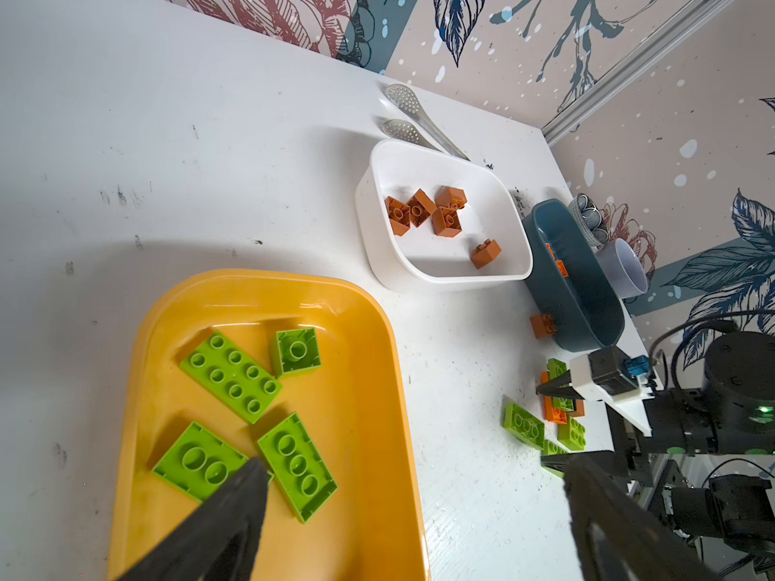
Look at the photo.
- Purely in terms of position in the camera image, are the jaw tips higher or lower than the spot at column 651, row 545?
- Higher.
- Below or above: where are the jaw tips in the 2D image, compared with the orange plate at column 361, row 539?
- Above.
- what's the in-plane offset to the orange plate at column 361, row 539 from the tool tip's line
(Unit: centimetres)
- Left by 4.0 centimeters, then down by 19.3 centimeters.
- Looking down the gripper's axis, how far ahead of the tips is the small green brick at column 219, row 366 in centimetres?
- 12.4 centimeters.
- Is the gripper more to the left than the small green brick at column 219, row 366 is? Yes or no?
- No.
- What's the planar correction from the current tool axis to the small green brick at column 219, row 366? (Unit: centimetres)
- Left by 13.8 centimeters, then down by 6.6 centimeters.
